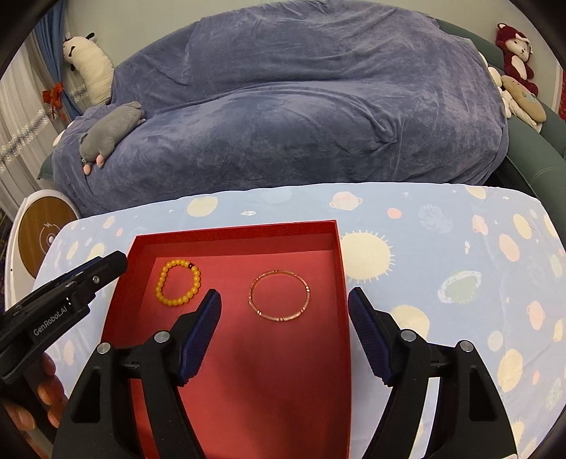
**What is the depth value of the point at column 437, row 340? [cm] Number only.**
15.4

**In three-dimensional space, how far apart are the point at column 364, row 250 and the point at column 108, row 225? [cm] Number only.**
46.5

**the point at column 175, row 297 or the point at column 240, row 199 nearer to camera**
point at column 175, row 297

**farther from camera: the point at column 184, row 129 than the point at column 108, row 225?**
yep

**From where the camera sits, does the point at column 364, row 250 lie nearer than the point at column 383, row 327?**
nope

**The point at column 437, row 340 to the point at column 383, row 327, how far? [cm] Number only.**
14.2

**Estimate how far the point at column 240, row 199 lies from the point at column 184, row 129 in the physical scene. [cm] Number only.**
60.1

